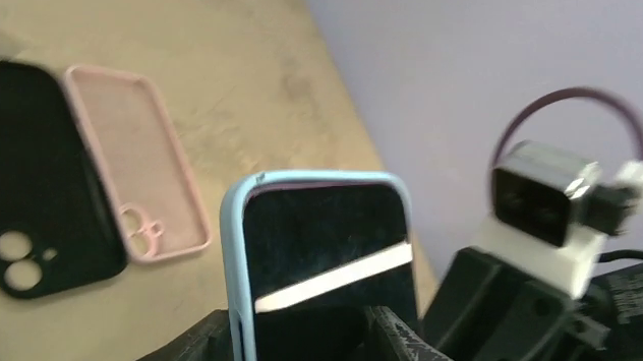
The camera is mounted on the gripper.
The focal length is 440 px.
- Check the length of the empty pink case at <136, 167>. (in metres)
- 0.157 metres
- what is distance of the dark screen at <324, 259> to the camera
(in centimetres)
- 13.2 centimetres
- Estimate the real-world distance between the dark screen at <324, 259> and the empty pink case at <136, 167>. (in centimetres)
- 25.1 centimetres
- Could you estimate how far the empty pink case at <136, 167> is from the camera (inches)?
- 13.0 inches
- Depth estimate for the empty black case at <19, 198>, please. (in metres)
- 0.254 metres
